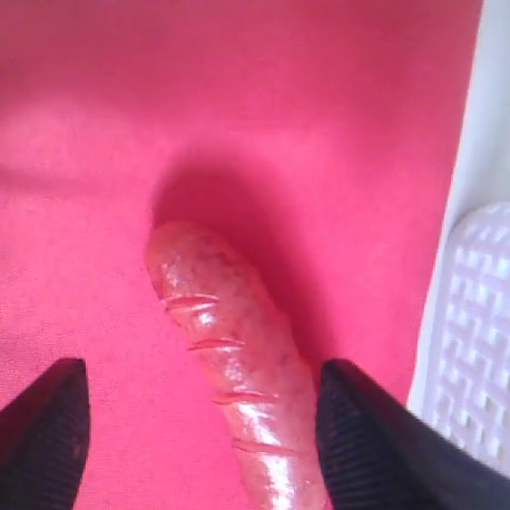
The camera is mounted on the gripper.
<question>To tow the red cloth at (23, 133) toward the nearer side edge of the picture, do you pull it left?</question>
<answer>yes</answer>
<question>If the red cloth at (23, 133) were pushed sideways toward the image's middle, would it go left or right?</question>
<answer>right</answer>
